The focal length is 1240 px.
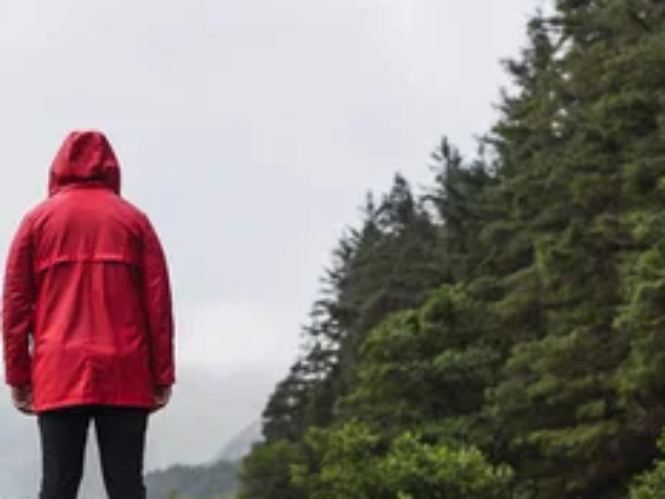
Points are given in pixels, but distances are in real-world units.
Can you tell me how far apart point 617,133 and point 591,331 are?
16.4ft

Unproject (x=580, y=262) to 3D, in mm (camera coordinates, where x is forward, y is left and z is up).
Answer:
(32458, -6063, -383)

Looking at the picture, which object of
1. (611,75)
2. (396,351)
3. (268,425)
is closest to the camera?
(611,75)

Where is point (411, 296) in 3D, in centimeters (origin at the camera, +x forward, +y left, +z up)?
(5561, -336, -211)

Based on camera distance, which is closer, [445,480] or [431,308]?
[445,480]

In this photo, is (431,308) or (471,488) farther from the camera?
(431,308)

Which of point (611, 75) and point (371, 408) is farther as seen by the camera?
point (371, 408)

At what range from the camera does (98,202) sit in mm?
6183

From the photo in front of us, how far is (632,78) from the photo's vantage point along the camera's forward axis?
3212cm

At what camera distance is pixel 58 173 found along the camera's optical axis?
628 cm

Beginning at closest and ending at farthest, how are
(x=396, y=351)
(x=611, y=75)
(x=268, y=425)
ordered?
(x=611, y=75) → (x=396, y=351) → (x=268, y=425)

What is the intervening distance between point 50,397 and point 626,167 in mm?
26716

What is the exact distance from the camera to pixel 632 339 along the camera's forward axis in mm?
29414

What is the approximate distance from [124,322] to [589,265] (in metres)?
27.4

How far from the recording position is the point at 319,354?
67513 mm

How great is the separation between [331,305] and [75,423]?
2422 inches

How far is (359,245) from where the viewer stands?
222 ft

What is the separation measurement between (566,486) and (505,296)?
7.95m

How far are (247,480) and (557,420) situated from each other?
43.9 meters

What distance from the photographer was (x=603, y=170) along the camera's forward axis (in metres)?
33.0

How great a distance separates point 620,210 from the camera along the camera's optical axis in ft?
109

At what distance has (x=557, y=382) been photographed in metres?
31.3

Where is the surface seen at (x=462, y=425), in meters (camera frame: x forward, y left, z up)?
(39.32, -3.99, -5.49)
